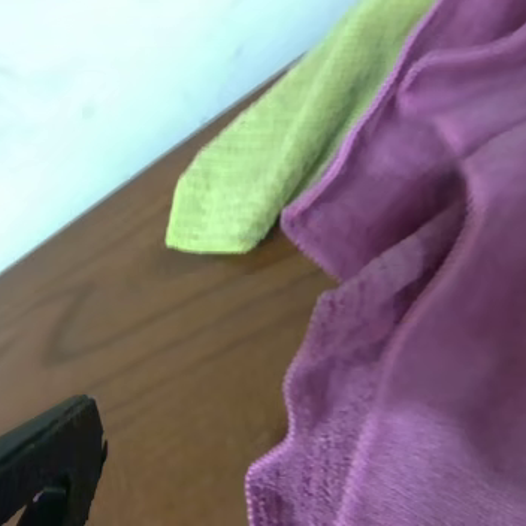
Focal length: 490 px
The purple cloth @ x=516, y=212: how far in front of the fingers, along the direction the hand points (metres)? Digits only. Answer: 0.083
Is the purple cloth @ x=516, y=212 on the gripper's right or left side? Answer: right
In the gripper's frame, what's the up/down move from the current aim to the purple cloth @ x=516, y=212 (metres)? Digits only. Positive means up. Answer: 0.016
